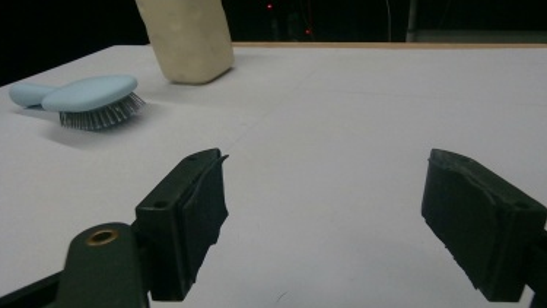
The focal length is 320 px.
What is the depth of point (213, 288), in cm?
15.9
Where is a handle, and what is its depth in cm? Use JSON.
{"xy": [26, 92], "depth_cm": 38.9}
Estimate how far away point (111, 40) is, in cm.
132.4
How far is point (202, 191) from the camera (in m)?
0.081
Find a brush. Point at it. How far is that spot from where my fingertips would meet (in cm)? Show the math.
Where the fingertips would meet: pixel (323, 180), depth ≈ 11.2 cm
Brush: pixel (94, 102), depth ≈ 29.3 cm
Forward = object depth - fingertip depth = 29.3 - 11.2 = 18.1 cm
Right of the fingertips ≈ -19.9 cm
Down from the fingertips ≈ -6.1 cm
Straight-line distance = √(forward² + right² + down²) = √(18.1² + (-19.9)² + (-6.1)²) = 27.6 cm
